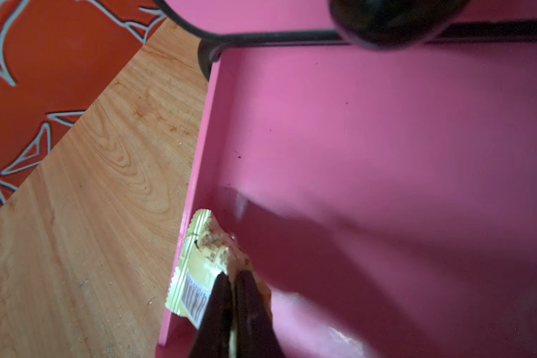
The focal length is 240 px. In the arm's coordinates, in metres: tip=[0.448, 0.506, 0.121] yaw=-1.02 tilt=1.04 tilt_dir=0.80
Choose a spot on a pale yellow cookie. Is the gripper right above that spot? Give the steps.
Pale yellow cookie: pixel (194, 273)
Where the gripper would land: (235, 286)
Error right in the picture ~ -0.021 m
Error up in the picture ~ 0.005 m
Picture right, in the arm's axes = (cos(yaw), sin(yaw)) = (cos(-1.02), sin(-1.02)) = (0.523, -0.852)
Picture up, in the arm's axes = (-sin(yaw), cos(yaw)) = (0.852, 0.523)
Move = error right * picture right + error up * picture up = -0.021 * (0.523, -0.852) + 0.005 * (0.852, 0.523) = (-0.007, 0.021) m
Goal = tip + move = (0.448, 0.506) + (-0.007, 0.021) = (0.441, 0.527) m
Distance to move = sqrt((-0.007)**2 + 0.021**2) = 0.022 m
Lined up (within 0.02 m)? 0.022 >= 0.02, so no
